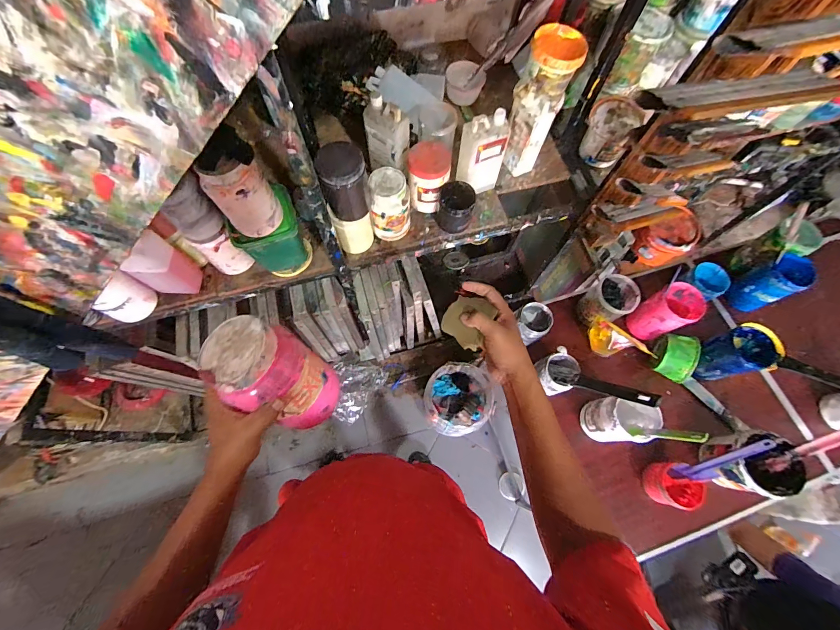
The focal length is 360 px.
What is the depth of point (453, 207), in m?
0.85
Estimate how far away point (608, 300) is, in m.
0.83
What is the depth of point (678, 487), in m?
0.73
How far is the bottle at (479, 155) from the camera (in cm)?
87.4
